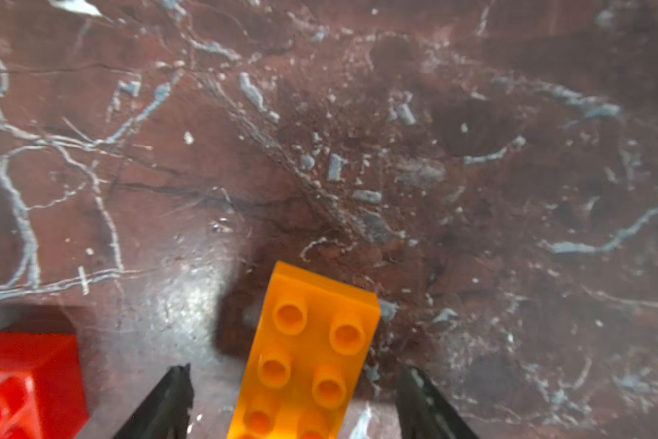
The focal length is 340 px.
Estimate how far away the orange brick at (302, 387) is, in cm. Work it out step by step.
True span ≈ 3.0 cm
Opposite edges: (246, 368), (348, 403)
Span in pixels = √((348 - 246)² + (403 - 368)²) = 108 px
Distance from the camera = focal length × true span / span in pixels = 340 × 3.0 / 108 = 9.4 cm
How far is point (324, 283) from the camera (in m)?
0.097
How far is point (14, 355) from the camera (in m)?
0.106
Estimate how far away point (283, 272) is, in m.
0.096
